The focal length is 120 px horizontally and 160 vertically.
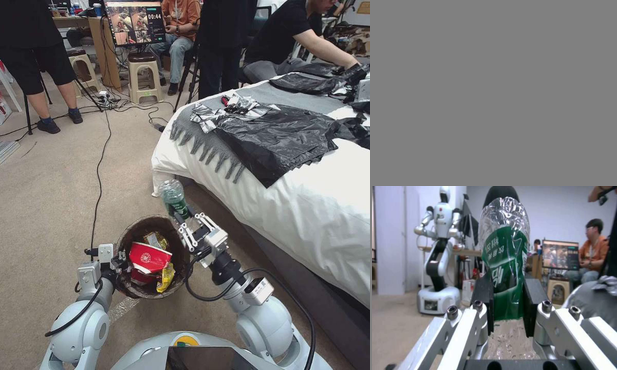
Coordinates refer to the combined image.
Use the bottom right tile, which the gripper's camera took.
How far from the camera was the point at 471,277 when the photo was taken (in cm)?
327.9

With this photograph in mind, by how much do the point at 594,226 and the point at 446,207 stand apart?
2346mm

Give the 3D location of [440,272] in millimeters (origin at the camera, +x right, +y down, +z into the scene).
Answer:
(-688, -42, 1536)

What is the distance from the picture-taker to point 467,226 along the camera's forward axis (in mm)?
2925

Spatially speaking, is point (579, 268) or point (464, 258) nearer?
point (579, 268)

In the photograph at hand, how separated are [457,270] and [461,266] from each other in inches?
8.20

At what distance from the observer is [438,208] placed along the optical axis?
1.616 meters

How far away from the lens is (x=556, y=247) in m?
1.953

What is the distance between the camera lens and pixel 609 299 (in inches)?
16.11

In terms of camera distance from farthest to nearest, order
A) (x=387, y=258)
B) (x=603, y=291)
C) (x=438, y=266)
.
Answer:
(x=387, y=258), (x=438, y=266), (x=603, y=291)

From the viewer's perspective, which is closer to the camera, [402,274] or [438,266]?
[438,266]

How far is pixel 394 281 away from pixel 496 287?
8.997 feet

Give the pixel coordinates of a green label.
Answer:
(505,262)

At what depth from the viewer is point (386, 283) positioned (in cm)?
216.0

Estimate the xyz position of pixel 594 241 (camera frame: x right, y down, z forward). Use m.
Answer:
(1.668, -0.458, 2.111)

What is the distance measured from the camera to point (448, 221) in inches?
65.04

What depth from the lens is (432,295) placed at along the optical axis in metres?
1.562

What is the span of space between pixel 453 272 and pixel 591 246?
2.556 metres
